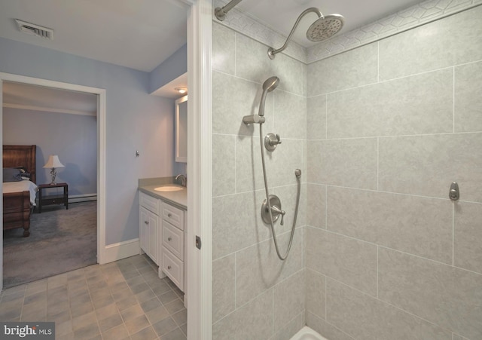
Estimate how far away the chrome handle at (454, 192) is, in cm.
102.8
